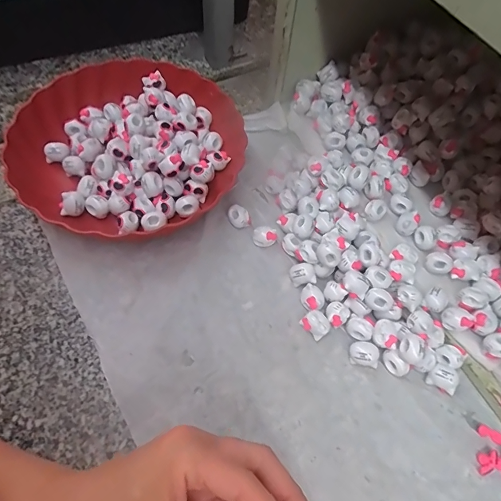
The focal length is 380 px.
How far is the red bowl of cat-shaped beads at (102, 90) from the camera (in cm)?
43.1
